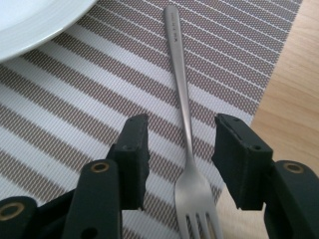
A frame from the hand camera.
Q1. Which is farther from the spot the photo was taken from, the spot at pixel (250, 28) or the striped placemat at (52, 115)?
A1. the spot at pixel (250, 28)

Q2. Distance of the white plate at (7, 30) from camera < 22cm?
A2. yes

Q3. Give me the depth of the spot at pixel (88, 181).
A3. 6.2cm

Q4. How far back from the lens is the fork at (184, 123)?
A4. 14.4cm

